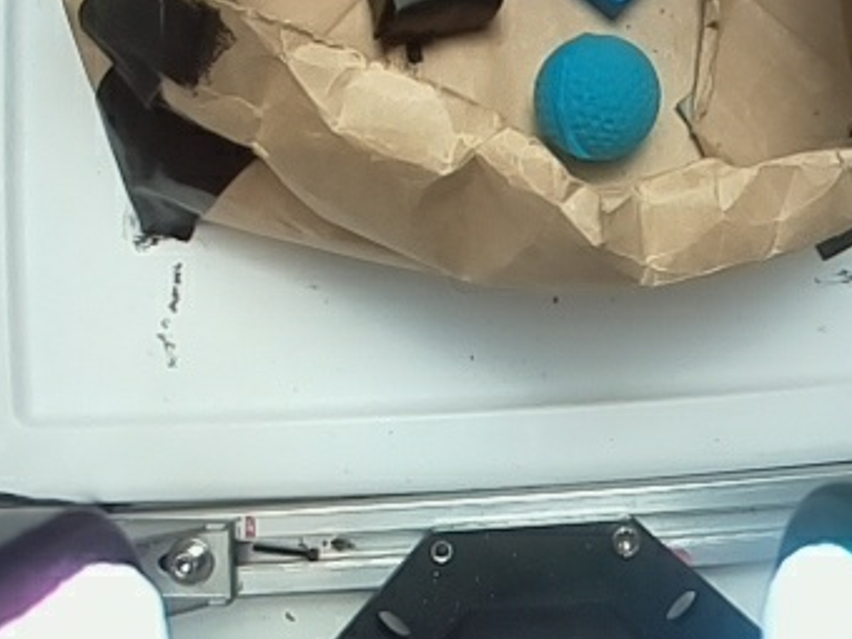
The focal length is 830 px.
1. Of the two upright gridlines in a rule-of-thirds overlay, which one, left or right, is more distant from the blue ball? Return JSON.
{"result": "left"}
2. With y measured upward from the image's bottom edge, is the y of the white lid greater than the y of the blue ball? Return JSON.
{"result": "no"}
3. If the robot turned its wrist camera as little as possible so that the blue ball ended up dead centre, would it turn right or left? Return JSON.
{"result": "right"}
